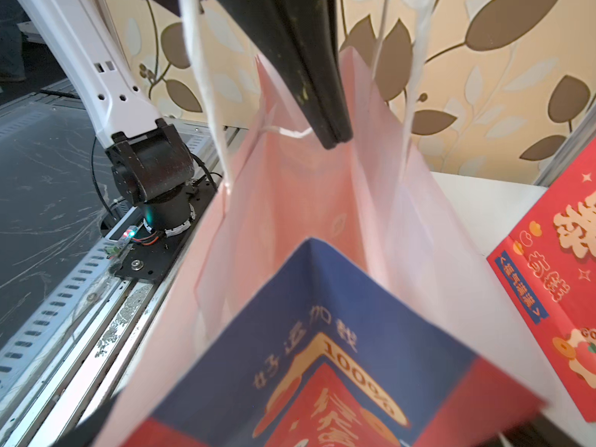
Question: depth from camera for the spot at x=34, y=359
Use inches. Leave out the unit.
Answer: 12

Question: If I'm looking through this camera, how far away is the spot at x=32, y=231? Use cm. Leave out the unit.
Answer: 41

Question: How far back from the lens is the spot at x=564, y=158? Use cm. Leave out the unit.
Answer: 51

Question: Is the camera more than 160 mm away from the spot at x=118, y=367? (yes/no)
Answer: Yes

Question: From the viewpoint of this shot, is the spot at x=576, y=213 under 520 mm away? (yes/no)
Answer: Yes

